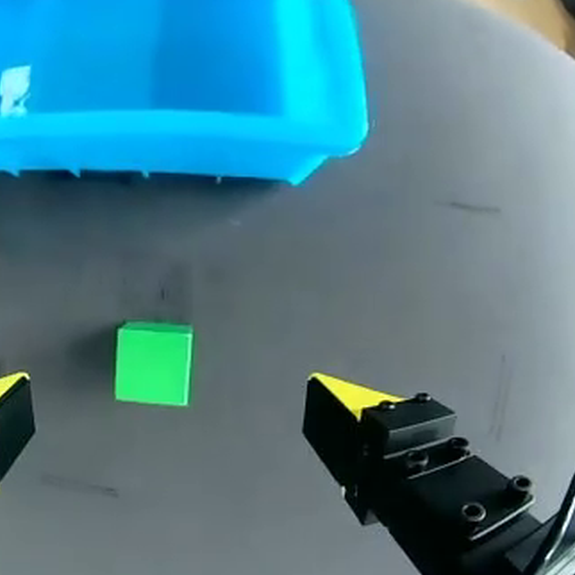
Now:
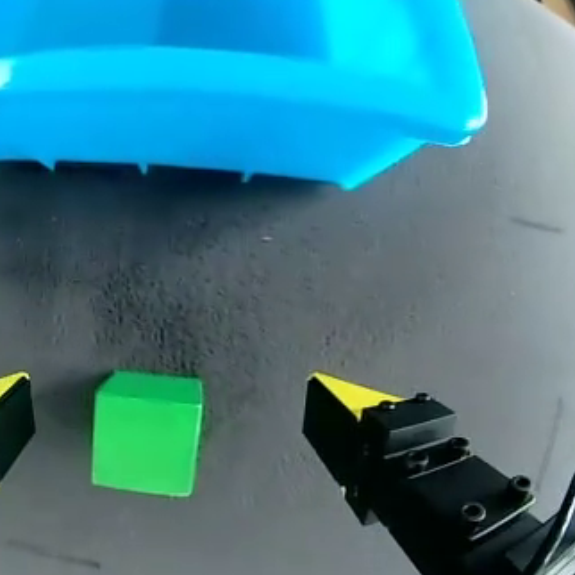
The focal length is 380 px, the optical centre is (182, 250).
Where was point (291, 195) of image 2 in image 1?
[254, 189]
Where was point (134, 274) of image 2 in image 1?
[140, 250]
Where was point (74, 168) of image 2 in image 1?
[93, 174]
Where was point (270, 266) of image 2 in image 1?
[238, 243]
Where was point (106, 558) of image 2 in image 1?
[119, 484]
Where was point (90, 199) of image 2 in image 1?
[106, 196]
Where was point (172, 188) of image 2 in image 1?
[166, 188]
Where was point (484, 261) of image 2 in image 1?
[417, 238]
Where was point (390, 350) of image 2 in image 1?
[334, 306]
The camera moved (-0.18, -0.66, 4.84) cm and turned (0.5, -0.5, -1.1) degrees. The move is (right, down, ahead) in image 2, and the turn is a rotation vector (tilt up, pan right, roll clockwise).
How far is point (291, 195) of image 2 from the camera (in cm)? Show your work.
Match in image 1: (254, 189)
Lens distortion: small
Corrected for the turn = (254, 189) rotated by (-0.5, 0.5, 1.1) degrees = (258, 194)
Disparity in x = 258 - 291 = -33 px
Pixels from centre = 258 - 182 = 76 px
Depth = (focal length * move right - pixels from centre * move ahead) / disparity = (380 * (-0.18) - 76 * 4.84) / (-33) = (-68.4 - 367.84) / (-33) = -436.24 / (-33) = 13.2 cm
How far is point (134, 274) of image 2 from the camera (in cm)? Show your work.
Match in image 1: (140, 250)
Lens distortion: small
Corrected for the turn = (140, 250) rotated by (-0.5, 0.5, 1.1) degrees = (143, 253)
Disparity in y = 253 - 274 = -21 px
Pixels from centre = 253 - 250 = 3 px
Depth = (focal length * move down - pixels from centre * move ahead) / disparity = (380 * (-0.66) - 3 * 4.84) / (-21) = (-250.8 - 14.52) / (-21) = -265.32 / (-21) = 12.6 cm
